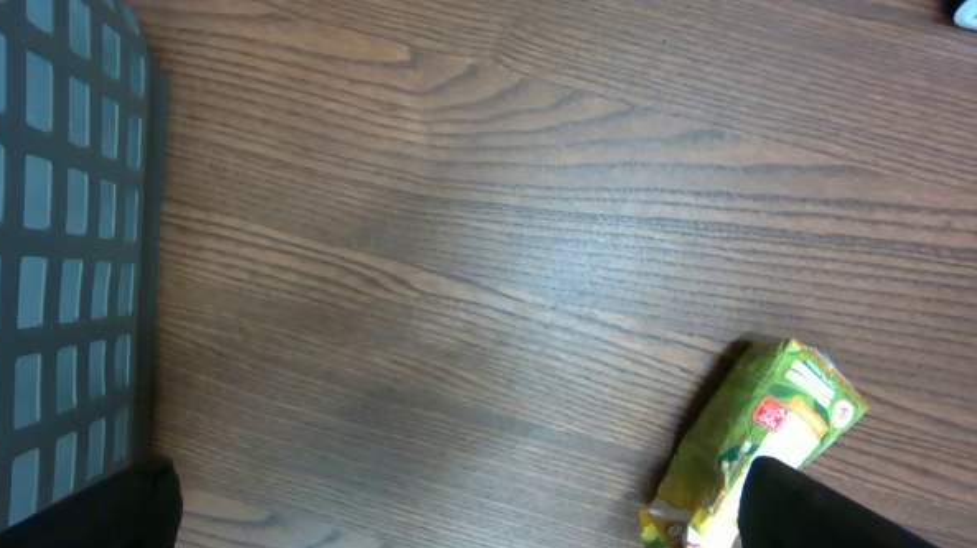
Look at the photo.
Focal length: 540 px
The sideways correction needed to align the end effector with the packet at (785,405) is 16.6 cm to the right.
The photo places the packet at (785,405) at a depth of 26.4 cm.
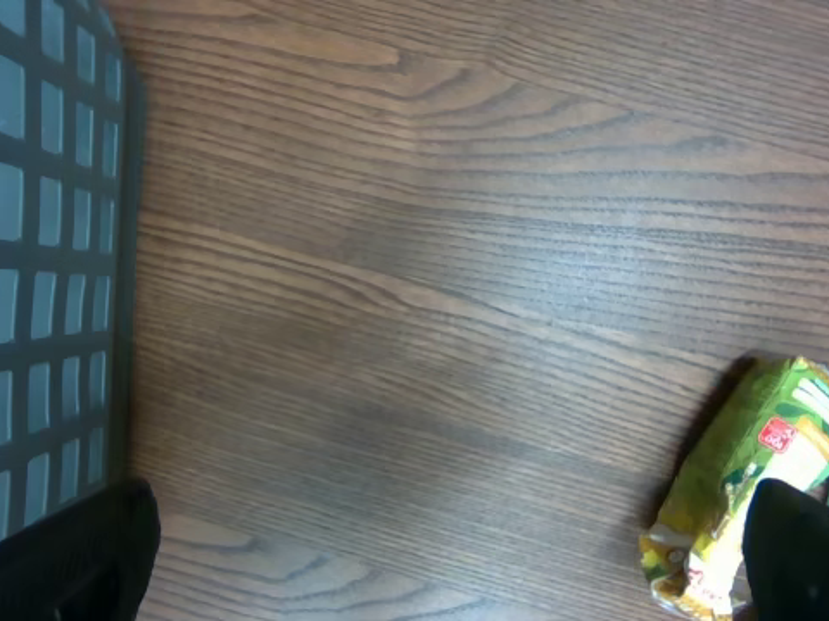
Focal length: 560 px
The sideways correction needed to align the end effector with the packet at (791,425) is 16.6 cm to the right.
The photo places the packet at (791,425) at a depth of 26.4 cm.
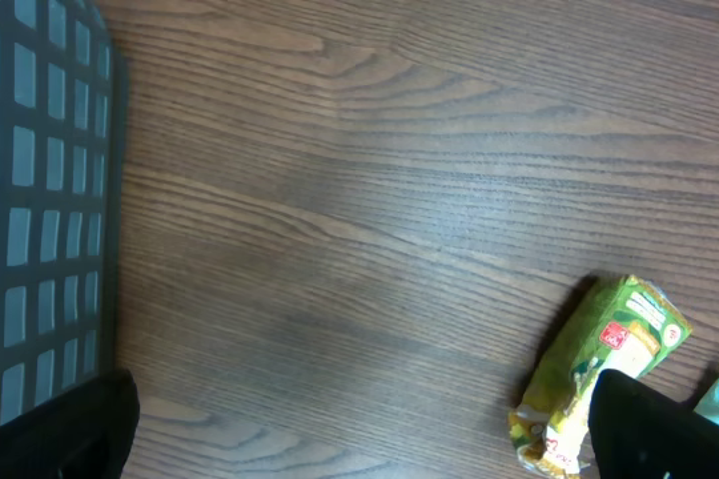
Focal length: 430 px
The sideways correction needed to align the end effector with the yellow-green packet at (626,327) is 16.4 cm to the right.
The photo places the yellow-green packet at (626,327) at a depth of 26.1 cm.
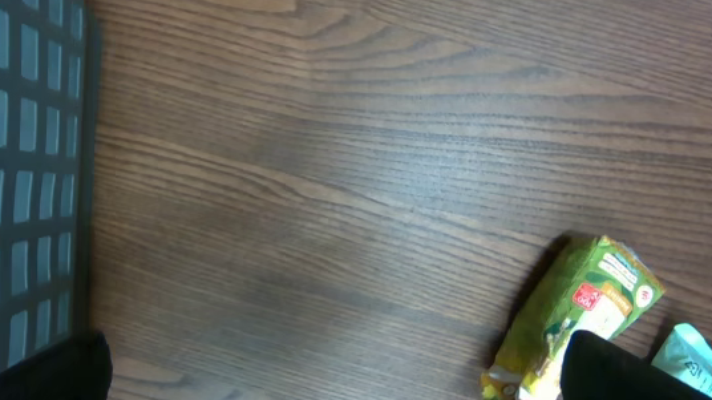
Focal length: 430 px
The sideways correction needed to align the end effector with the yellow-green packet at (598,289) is 16.6 cm to the right.
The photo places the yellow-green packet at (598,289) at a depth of 26.5 cm.
